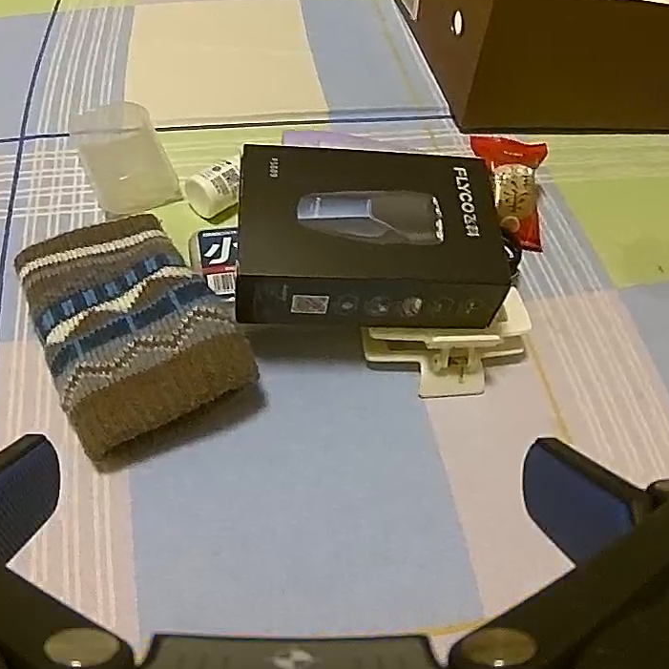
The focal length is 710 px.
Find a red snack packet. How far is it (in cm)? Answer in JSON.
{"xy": [519, 185], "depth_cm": 42.6}
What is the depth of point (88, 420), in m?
0.308
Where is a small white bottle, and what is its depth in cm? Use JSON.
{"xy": [214, 185], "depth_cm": 41.5}
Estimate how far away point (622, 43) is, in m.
0.452
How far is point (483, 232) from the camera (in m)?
0.332
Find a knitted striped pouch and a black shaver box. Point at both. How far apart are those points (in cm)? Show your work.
Knitted striped pouch: pixel (134, 323), depth ≈ 33.4 cm
Black shaver box: pixel (371, 247), depth ≈ 32.2 cm
Offset across the image ≈ 11.7 cm
Depth offset = 33.4 - 32.2 = 1.2 cm
Total distance = √(offset across the image² + depth offset²) = √(11.7² + 1.2²) = 11.8 cm
